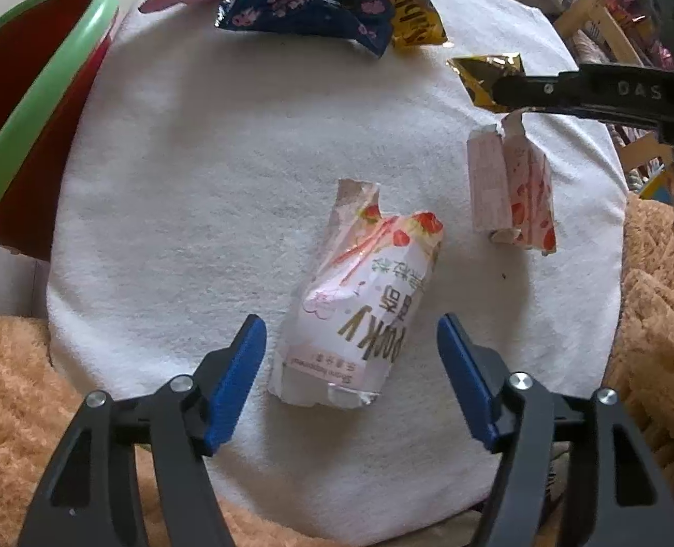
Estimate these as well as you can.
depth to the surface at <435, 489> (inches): 5.9
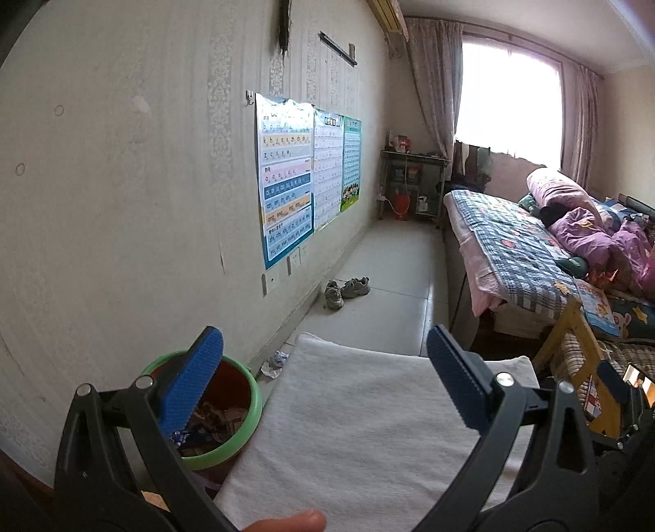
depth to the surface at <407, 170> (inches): 100.9
